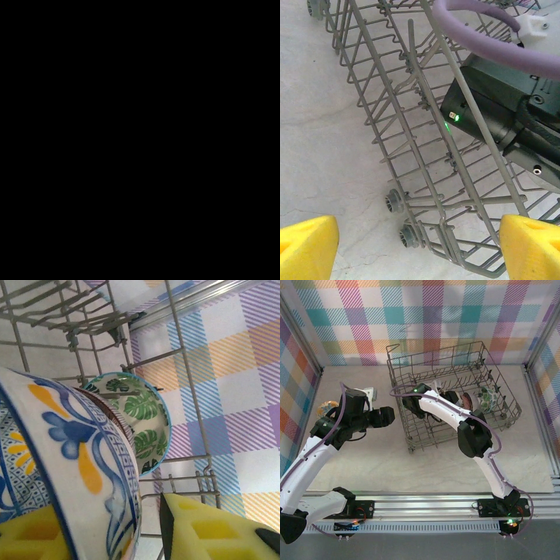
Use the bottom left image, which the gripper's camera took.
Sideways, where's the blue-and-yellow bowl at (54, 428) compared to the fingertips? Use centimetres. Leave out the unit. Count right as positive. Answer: -2.0
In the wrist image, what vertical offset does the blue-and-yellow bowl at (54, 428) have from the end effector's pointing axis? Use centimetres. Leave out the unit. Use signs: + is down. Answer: -4.2
